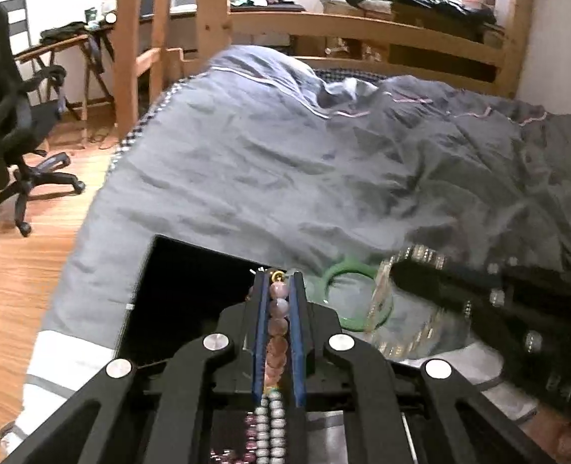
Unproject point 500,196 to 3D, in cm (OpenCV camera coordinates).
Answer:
(30.9, -4.5, 36.5)

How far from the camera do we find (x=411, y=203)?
0.40 metres

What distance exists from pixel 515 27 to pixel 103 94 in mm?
2396

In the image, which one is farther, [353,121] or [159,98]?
[159,98]

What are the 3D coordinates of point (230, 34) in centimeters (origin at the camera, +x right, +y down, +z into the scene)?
(-15.7, -56.4, 75.3)

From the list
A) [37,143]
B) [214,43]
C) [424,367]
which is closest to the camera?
[424,367]

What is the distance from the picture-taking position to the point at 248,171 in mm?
384

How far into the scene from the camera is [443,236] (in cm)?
33.2

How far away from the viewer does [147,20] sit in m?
1.27

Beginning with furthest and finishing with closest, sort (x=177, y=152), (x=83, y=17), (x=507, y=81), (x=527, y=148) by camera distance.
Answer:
(x=83, y=17) → (x=507, y=81) → (x=527, y=148) → (x=177, y=152)

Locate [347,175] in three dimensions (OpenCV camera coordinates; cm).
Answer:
(8.1, -7.3, 39.3)

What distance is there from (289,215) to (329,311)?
0.25 meters

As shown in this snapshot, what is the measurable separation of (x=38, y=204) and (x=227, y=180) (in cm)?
138.9

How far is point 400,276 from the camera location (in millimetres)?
130

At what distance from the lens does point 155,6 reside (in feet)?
2.04

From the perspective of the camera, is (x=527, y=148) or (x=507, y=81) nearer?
(x=527, y=148)

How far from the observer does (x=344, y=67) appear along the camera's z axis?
32.77 inches

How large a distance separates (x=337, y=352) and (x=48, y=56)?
2405 mm

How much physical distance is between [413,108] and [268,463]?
622 mm

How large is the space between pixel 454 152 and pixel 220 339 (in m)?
0.46

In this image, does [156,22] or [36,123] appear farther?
[36,123]

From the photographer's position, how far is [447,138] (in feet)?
1.52

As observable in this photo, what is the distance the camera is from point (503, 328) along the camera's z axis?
8.7cm
